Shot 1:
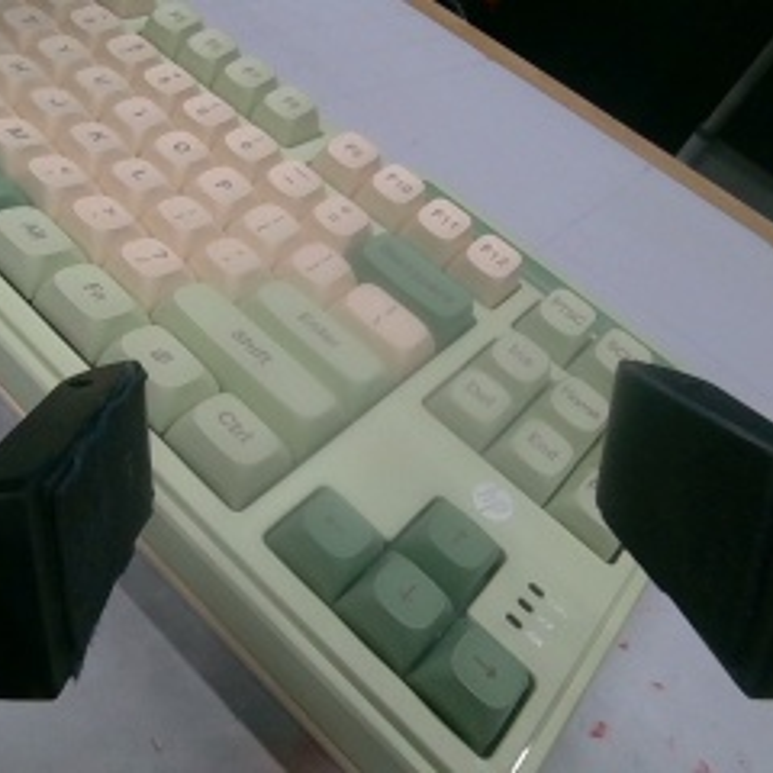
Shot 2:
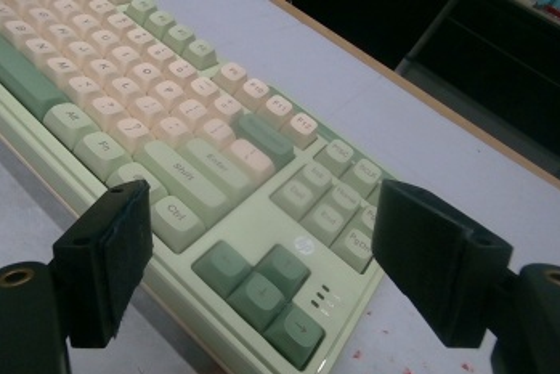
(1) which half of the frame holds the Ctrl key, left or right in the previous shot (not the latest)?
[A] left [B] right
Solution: A
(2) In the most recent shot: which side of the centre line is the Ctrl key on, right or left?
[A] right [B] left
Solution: B
